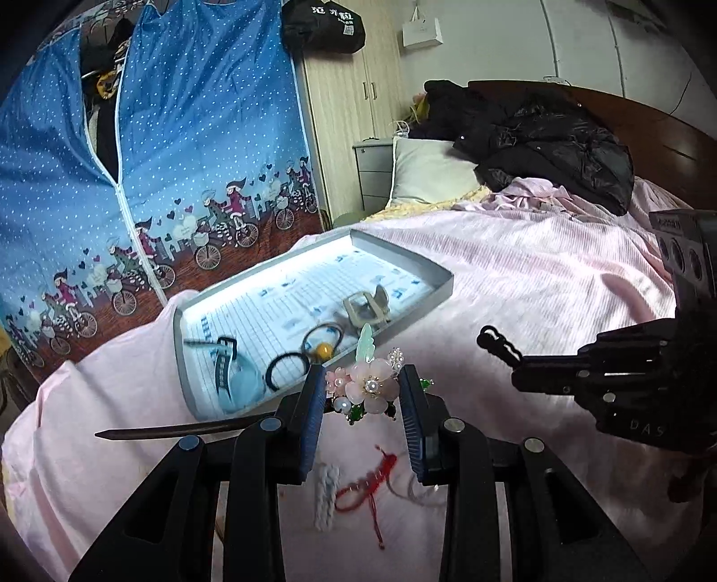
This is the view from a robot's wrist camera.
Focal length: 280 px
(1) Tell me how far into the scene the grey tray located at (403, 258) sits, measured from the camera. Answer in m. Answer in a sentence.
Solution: In this image, the depth of the grey tray located at (403, 258) is roughly 0.436 meters.
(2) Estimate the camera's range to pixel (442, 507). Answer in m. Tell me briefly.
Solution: Pixel (442, 507) appears at a camera distance of 0.155 meters.
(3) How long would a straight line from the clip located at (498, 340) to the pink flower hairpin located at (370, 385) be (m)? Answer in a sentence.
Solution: Between the clip located at (498, 340) and the pink flower hairpin located at (370, 385), the distance is 0.093 meters.
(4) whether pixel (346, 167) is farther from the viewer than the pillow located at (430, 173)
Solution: Yes
